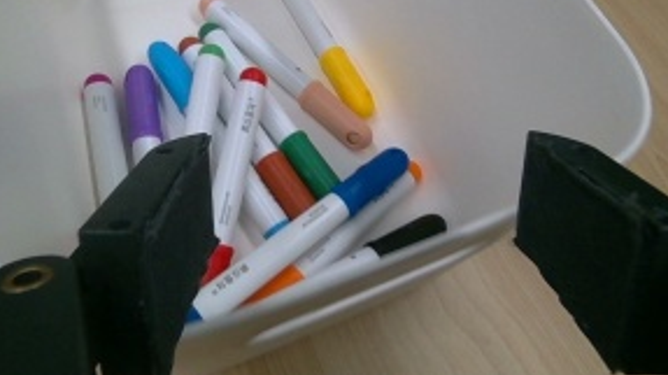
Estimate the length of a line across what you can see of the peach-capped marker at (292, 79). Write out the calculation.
Real span ~ 13.0 cm
Edge pixels: (200, 1), (367, 143)
Span in the image = sqrt((367 - 200)**2 + (143 - 1)**2) = 219 px
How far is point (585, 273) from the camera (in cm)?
8.0
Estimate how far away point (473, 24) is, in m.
0.218
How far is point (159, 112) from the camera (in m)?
0.268
